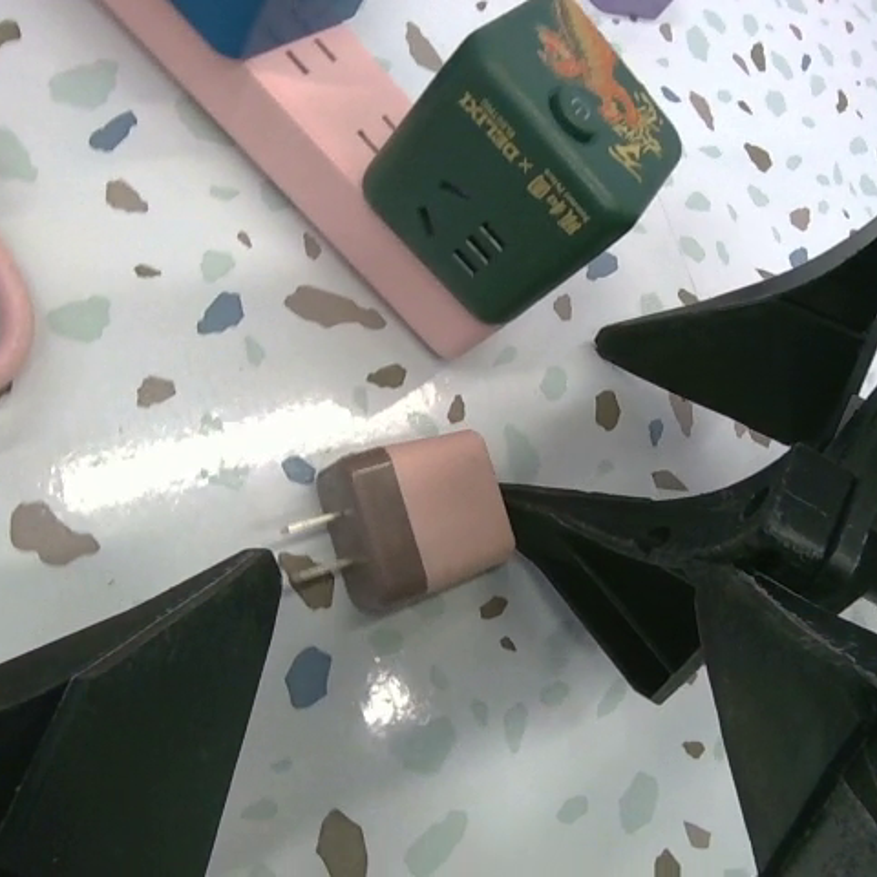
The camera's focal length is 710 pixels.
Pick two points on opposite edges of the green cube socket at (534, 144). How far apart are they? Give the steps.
True size ≈ 7.5 cm
Edges: (406, 245), (629, 70)
Apparent size = √((629 - 406)² + (245 - 70)²) = 283 px
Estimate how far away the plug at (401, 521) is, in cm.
19.8
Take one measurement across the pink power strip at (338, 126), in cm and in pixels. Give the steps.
True size ≈ 4.8 cm
Edges: (277, 185), (390, 78)
Apparent size = √((390 - 277)² + (185 - 78)²) = 156 px
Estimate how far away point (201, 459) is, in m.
0.19
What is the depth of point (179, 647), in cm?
10.4
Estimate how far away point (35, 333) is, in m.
0.17
